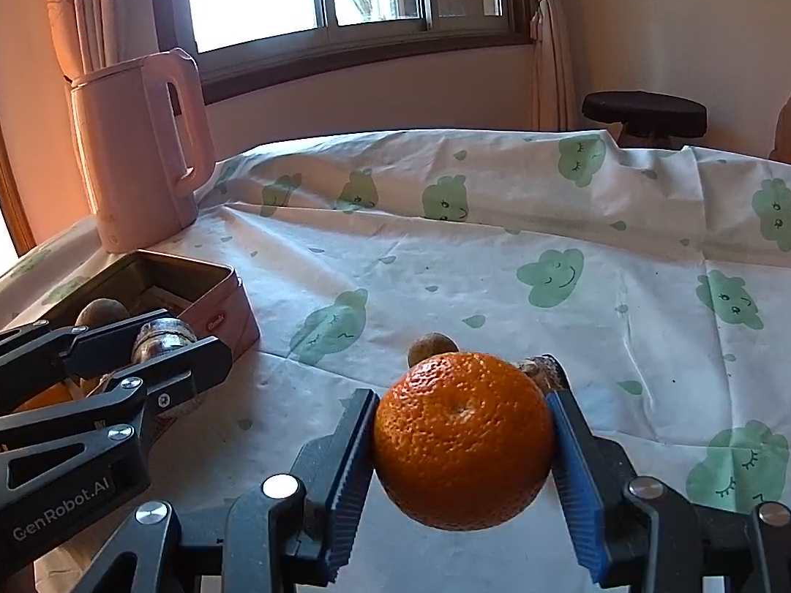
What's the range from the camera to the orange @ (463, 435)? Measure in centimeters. 9.3 centimeters, roughly.
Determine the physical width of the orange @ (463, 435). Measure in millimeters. 42 millimeters, roughly.
